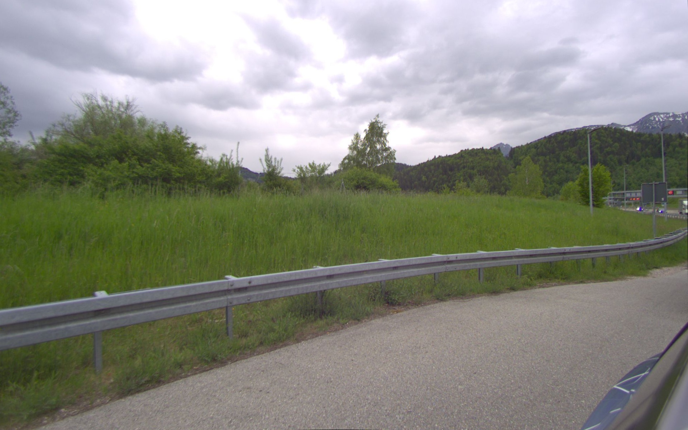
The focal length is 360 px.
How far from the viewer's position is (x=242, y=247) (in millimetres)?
7356

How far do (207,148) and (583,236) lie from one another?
16.9 metres

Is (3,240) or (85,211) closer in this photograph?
(3,240)

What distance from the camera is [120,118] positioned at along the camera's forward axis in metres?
13.8

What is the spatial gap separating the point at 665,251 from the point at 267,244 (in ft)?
47.3

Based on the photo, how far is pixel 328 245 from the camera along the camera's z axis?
8.37m

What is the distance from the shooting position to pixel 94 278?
523cm

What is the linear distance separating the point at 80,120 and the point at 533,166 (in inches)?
2442

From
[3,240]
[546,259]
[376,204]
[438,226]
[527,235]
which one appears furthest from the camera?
[376,204]

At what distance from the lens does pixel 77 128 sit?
12.2m

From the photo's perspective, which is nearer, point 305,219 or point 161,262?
point 161,262

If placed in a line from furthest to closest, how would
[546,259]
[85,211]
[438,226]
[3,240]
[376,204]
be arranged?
1. [376,204]
2. [438,226]
3. [546,259]
4. [85,211]
5. [3,240]

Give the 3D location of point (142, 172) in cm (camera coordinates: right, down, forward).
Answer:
(-655, -123, 1186)

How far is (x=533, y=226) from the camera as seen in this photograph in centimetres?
1462

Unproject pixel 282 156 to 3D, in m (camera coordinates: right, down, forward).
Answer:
(-2.72, -2.49, 17.06)

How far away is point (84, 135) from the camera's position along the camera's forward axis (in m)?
12.4

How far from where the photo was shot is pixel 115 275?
5.47 meters

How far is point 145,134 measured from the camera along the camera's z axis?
12.3 meters

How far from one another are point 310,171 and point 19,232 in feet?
43.9

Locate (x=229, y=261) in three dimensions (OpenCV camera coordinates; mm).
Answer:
(-2057, 907, 6655)

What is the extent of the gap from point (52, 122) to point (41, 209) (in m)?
7.46

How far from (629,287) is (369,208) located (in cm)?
732

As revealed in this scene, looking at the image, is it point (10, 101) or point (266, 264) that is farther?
point (10, 101)
